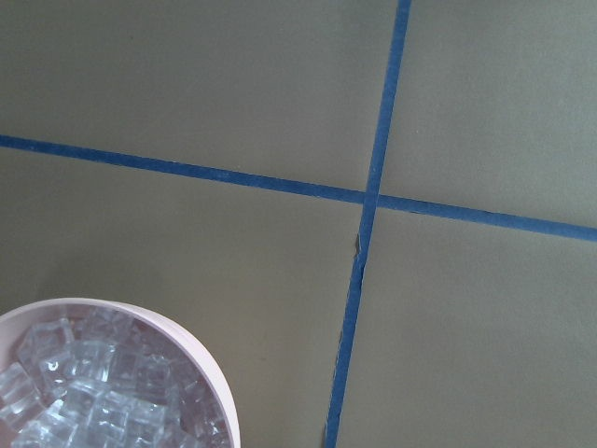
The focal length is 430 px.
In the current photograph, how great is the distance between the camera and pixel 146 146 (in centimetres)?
35.9

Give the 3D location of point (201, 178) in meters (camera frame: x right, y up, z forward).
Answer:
(-0.081, 0.036, 0.354)

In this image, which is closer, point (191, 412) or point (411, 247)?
point (191, 412)

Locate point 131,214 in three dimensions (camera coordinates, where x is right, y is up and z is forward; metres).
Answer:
(-0.139, 0.007, 0.358)

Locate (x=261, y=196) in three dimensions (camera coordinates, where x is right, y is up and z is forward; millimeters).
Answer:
(-31, 21, 349)

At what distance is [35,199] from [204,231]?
0.492 feet

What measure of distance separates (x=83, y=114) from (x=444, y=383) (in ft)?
1.201

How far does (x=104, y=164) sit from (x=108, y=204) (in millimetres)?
34

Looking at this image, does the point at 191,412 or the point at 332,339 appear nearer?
the point at 191,412

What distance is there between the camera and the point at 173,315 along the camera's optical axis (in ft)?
1.154

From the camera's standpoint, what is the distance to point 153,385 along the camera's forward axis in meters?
0.298

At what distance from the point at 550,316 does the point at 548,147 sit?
129 millimetres

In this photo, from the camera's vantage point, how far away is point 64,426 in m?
0.288

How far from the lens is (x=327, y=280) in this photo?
34.2cm

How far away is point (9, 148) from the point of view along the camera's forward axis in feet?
1.213

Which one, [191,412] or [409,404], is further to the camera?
[409,404]

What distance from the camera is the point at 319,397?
1.113 feet

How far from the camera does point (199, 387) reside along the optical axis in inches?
11.70

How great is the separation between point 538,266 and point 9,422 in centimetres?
40.3

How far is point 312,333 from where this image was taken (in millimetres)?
341

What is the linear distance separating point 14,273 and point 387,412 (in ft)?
1.079
